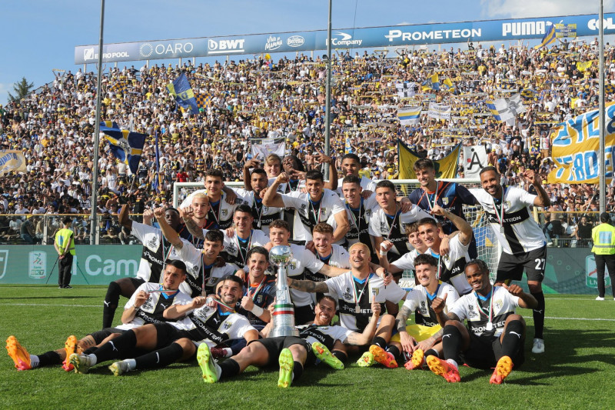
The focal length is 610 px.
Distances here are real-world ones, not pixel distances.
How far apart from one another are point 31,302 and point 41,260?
5746 millimetres

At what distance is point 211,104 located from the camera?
3222 cm

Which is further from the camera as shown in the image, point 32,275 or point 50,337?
point 32,275

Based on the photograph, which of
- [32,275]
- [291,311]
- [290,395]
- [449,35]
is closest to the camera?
[290,395]

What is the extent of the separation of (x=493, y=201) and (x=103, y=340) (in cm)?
452

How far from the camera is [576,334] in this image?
7.89 m

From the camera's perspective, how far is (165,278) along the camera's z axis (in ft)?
19.4

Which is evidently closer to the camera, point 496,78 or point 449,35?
point 496,78

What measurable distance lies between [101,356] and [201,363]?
40.8 inches

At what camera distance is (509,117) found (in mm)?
22156

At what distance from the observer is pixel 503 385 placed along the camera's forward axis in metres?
4.86

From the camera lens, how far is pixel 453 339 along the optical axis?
5.23 meters

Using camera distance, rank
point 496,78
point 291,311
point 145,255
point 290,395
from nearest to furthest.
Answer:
point 290,395 → point 291,311 → point 145,255 → point 496,78

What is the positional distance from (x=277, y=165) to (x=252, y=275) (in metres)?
2.18

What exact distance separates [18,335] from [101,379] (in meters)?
3.36

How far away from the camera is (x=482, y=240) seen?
10453 millimetres

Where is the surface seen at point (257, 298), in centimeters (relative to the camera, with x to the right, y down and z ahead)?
(-52, 98, 635)

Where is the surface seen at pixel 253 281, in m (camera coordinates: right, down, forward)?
(-0.57, 0.81, 6.41)

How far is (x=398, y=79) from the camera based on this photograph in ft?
107

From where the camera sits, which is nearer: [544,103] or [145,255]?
[145,255]

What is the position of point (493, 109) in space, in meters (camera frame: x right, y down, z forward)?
(6.90, -3.54, 22.69)

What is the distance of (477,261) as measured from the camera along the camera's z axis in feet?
18.6

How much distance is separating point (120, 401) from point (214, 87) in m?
32.2
